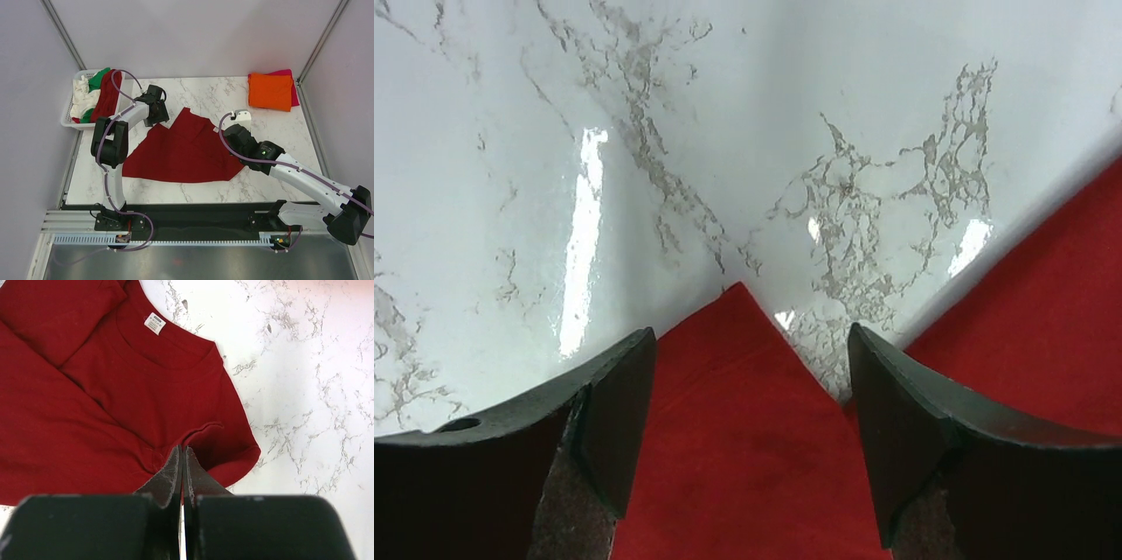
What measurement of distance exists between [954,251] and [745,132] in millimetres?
86

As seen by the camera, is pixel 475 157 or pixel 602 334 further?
pixel 602 334

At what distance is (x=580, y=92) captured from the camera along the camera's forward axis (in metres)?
0.13

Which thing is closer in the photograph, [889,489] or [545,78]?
[889,489]

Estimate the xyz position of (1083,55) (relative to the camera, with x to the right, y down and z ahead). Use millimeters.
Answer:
(104, -72, 143)

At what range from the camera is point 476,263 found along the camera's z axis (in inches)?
5.76

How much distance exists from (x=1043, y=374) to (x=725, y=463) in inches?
5.22

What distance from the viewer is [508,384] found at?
164 millimetres

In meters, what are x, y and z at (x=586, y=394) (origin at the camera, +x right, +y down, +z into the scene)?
(-0.033, 0.023, 0.090)

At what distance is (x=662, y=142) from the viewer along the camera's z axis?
5.47 inches

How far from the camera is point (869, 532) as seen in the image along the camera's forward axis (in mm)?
207

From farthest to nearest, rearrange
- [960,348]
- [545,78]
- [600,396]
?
[960,348], [545,78], [600,396]

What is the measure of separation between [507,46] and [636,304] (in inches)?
3.33

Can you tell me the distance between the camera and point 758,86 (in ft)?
0.45

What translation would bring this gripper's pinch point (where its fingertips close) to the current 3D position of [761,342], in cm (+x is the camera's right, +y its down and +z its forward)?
(0.4, 0.3, 1.7)

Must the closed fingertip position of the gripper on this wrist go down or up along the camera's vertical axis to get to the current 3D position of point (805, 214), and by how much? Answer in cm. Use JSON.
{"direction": "up", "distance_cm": 4.1}

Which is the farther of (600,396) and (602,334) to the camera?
(602,334)

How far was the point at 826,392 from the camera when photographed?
0.18 m

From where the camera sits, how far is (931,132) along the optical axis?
0.15 m

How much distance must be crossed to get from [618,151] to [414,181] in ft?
0.20

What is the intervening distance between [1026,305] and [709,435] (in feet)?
0.42

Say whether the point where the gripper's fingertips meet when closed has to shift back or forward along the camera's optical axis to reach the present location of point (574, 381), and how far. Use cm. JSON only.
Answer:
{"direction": "back", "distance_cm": 5.1}

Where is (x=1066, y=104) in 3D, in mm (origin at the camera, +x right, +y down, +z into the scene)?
(102, -58, 149)

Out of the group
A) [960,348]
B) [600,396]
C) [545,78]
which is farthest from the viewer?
[960,348]

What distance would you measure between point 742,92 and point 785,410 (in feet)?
0.37

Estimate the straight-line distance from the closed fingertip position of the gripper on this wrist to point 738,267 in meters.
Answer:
0.03

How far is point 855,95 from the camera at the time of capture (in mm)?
140
